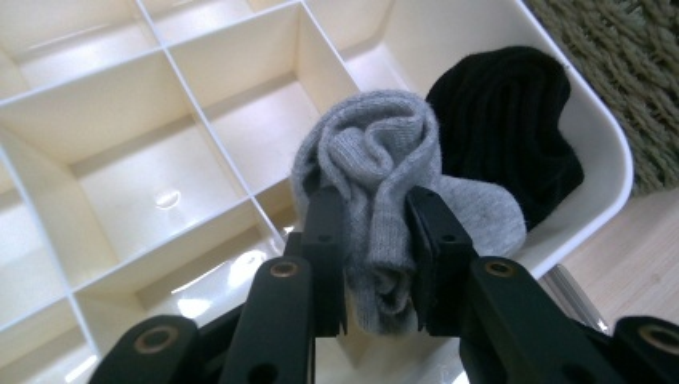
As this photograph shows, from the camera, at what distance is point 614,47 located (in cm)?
16.5

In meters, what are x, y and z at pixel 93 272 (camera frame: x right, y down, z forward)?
(-0.085, 0.028, 0.118)

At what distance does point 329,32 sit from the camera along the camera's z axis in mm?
171

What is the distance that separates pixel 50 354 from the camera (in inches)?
5.18

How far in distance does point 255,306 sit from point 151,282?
0.103 meters

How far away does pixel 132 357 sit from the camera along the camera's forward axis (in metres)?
0.052

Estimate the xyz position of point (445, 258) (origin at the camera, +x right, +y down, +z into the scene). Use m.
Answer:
(0.022, 0.014, 0.073)

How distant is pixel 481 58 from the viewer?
4.78 inches

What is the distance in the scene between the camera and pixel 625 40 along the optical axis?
6.30 inches

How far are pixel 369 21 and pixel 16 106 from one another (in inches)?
6.00

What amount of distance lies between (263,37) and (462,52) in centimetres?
8.8

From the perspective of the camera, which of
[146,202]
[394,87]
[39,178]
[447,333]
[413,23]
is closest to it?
[447,333]

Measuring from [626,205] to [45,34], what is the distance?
32.3 cm

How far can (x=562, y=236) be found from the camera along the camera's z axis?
0.109 meters

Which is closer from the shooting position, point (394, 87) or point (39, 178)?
point (39, 178)

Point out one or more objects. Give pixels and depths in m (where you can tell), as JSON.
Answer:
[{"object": "rolled grey sock", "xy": [377, 160]}, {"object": "black sock", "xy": [505, 120], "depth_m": 0.121}]

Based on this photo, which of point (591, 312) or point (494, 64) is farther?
point (591, 312)

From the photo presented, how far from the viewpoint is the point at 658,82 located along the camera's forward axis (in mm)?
156
